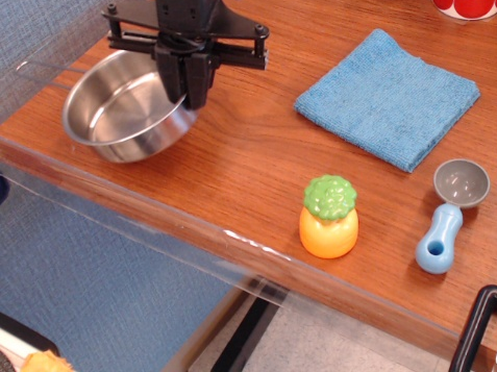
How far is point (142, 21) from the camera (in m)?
0.387
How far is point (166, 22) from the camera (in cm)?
38.2
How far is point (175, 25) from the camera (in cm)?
38.3
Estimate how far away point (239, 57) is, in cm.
40.4
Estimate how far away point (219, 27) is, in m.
0.391
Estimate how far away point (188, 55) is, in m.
0.407
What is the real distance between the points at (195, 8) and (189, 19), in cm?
0.9
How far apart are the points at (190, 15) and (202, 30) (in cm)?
1.3
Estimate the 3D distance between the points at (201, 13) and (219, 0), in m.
0.038
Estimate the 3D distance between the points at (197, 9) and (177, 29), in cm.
2.1
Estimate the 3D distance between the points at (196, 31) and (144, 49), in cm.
4.5
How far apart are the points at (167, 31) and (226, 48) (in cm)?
3.9
